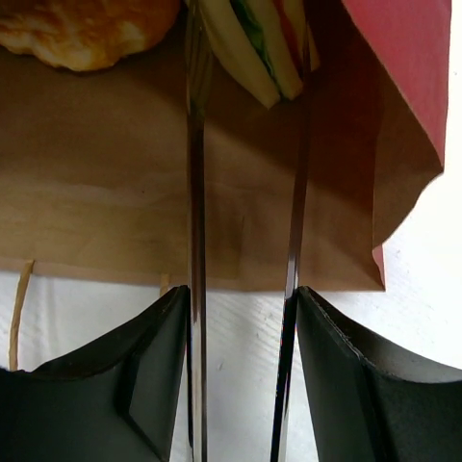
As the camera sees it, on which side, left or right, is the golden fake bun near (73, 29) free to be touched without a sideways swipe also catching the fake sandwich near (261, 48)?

Left.

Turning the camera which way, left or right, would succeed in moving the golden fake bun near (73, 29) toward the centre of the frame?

Left.

